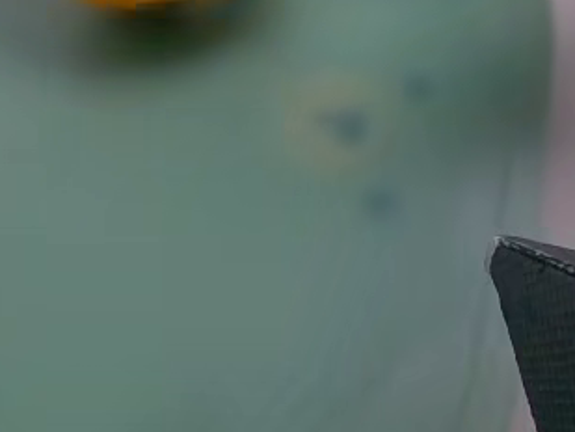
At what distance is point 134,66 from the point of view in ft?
0.722

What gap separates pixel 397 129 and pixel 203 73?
6.0 centimetres

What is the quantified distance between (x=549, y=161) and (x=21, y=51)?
0.162 m

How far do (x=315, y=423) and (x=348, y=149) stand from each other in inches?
3.39

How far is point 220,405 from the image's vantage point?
0.154m

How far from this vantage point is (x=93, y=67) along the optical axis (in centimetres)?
21.6

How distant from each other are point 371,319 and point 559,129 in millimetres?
104

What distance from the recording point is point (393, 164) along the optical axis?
0.705 ft

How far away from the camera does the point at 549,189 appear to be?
222 mm

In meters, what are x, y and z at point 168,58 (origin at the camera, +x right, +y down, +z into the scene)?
(-0.037, -0.049, 0.225)

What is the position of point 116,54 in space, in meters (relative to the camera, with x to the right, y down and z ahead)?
(-0.053, -0.050, 0.222)

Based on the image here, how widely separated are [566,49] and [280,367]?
17.4cm

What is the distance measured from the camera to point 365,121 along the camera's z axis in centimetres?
22.4

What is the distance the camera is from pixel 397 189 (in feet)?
0.685

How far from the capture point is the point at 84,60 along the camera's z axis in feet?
0.713

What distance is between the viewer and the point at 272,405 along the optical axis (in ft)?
0.515

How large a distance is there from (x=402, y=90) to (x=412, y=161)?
0.032 metres

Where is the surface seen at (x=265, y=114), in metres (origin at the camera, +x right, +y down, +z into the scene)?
(-0.007, -0.030, 0.217)
